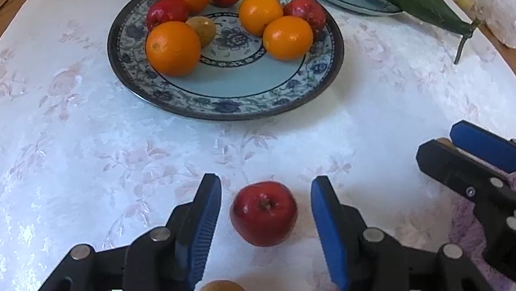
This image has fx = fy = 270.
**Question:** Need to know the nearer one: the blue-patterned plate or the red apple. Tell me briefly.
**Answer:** The closer one is the red apple.

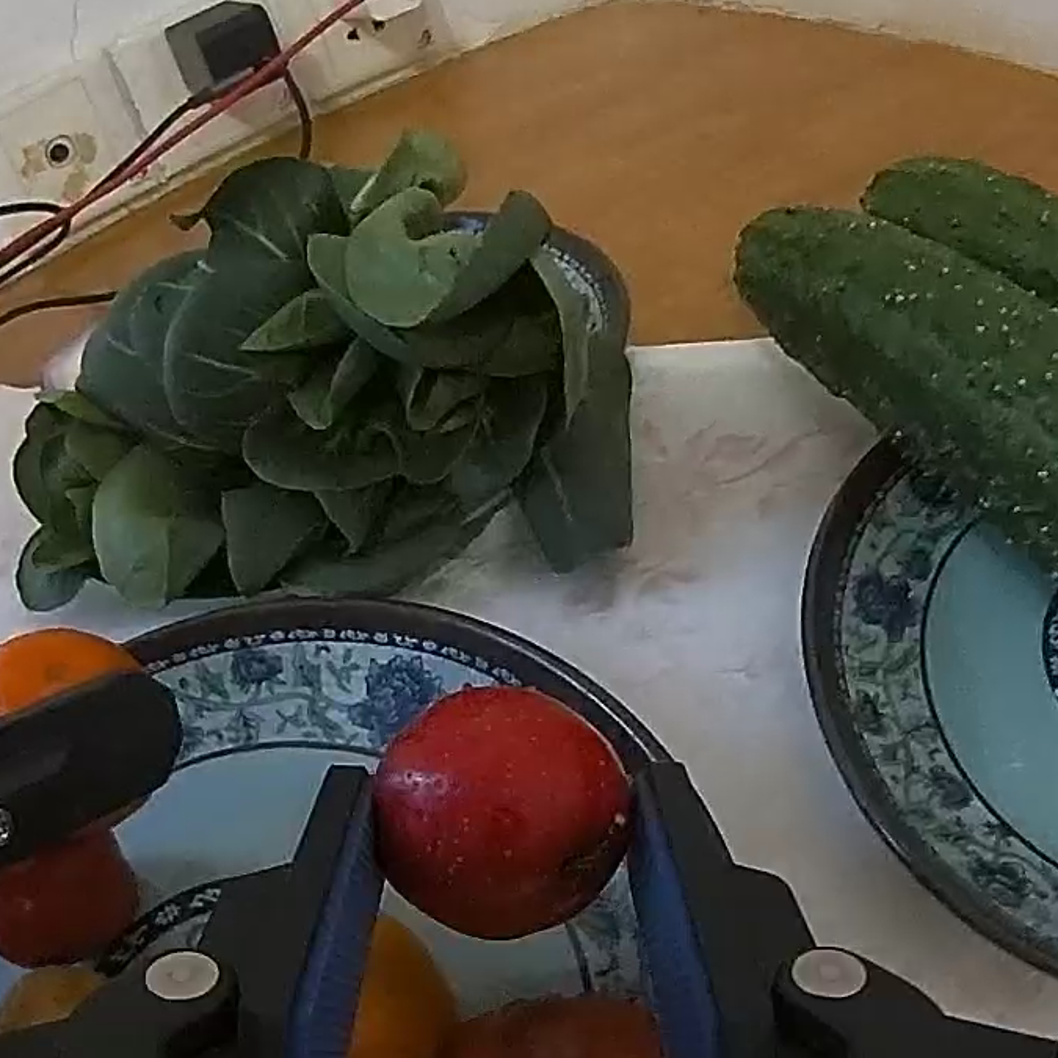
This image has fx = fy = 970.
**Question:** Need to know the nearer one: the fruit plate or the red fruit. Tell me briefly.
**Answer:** The closer one is the red fruit.

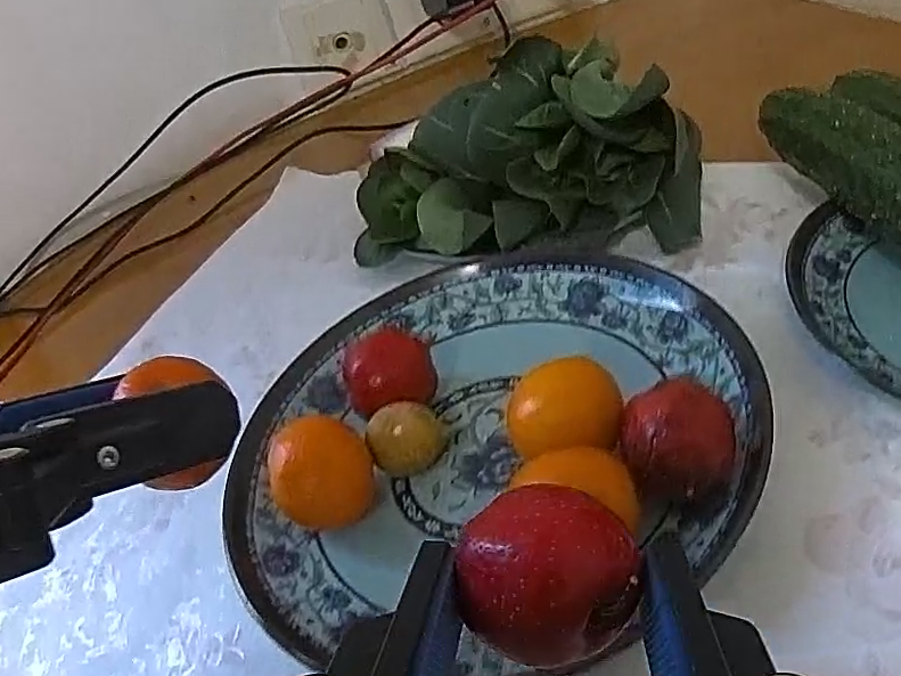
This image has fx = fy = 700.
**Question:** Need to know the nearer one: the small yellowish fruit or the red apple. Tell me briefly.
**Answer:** The closer one is the red apple.

